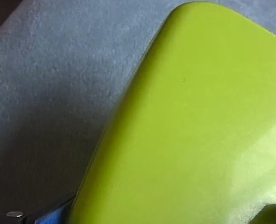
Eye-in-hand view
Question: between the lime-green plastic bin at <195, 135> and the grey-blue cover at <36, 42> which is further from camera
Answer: The grey-blue cover sits farther back.

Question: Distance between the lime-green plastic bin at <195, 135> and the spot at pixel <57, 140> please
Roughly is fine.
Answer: My estimate is 15 cm.

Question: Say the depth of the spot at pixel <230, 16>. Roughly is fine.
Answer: 21 cm from the camera.

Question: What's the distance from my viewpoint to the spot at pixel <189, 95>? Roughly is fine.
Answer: It's about 16 cm away.

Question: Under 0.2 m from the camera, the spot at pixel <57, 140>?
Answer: No.

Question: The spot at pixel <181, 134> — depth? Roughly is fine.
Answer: 14 cm from the camera.

